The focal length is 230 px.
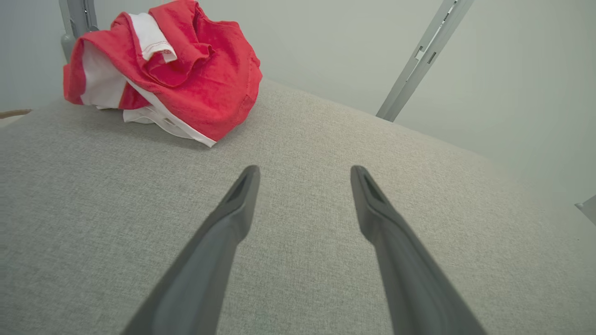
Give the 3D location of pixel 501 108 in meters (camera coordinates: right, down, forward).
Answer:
(0.708, -0.184, 0.765)

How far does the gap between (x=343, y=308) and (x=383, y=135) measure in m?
0.32

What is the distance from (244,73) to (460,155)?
0.48m

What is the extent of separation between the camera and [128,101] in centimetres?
23.2

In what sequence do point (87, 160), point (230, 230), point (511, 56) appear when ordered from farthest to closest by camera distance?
point (511, 56) → point (87, 160) → point (230, 230)

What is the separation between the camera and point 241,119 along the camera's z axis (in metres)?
0.27

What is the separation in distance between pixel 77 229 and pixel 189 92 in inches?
6.04

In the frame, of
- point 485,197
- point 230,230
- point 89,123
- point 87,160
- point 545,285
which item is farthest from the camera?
point 485,197

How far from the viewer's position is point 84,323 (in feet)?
0.45

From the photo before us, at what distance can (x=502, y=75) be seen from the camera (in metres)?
0.70

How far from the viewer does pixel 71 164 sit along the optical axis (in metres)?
0.20

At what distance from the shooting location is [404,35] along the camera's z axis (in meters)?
0.66

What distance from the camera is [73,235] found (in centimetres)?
16.5

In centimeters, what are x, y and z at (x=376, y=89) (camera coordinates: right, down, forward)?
(26.7, -24.2, 76.3)

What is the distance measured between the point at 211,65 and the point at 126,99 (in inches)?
3.73

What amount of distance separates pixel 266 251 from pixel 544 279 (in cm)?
36.4

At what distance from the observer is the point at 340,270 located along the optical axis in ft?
0.68

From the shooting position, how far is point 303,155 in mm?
300

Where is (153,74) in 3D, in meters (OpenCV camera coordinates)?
(-0.136, -0.081, 0.211)

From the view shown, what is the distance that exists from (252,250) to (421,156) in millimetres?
344

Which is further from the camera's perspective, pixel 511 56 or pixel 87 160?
pixel 511 56

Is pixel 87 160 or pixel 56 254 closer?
pixel 56 254

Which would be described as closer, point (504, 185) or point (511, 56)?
point (504, 185)
